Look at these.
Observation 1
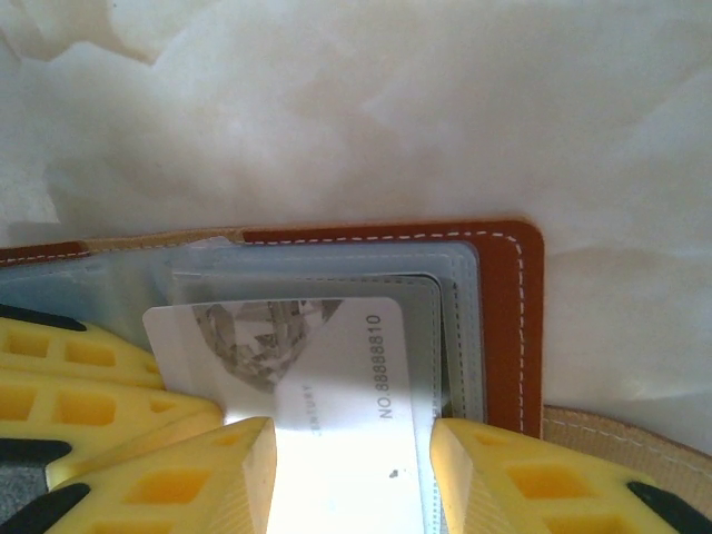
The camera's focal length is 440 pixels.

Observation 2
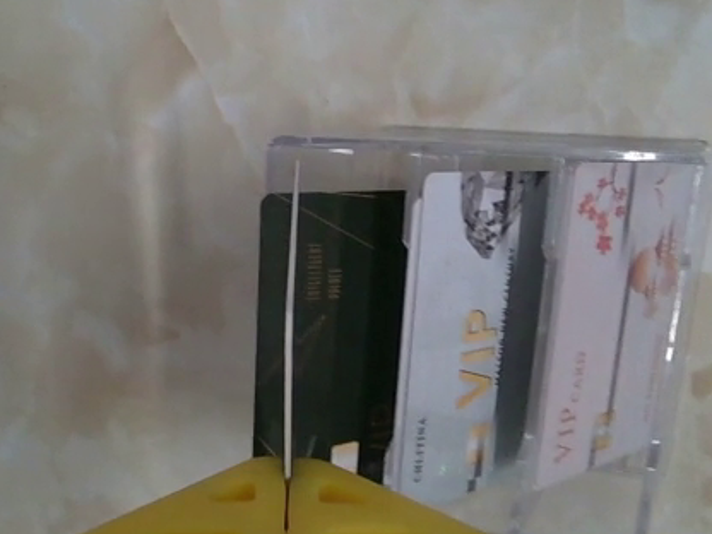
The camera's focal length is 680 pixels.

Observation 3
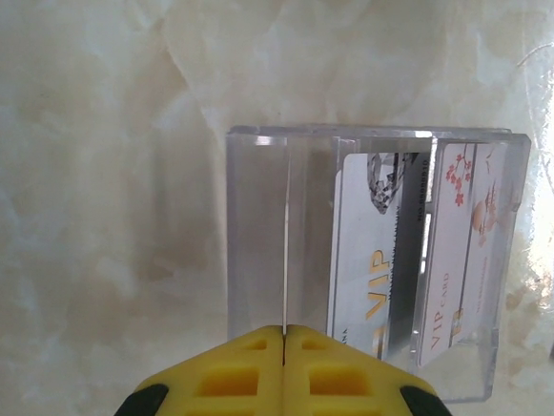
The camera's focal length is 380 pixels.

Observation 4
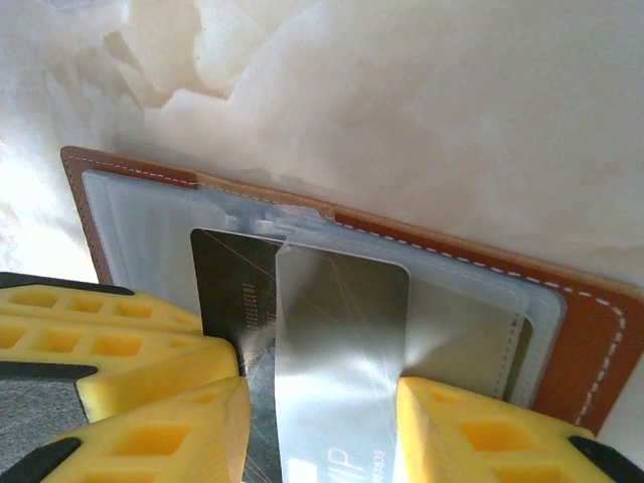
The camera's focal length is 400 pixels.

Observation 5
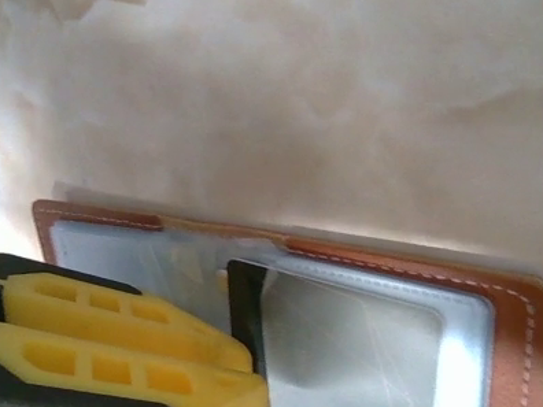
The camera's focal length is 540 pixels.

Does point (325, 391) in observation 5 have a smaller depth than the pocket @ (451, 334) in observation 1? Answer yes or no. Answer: no
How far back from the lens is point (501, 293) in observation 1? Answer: approximately 8 centimetres
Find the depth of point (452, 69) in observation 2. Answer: approximately 21 centimetres
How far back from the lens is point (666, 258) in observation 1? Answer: approximately 7 centimetres
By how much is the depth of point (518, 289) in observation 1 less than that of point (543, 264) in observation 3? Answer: 10 centimetres
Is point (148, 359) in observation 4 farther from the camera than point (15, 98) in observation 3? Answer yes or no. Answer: no
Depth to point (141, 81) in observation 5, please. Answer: approximately 14 centimetres
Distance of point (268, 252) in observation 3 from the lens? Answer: approximately 19 centimetres
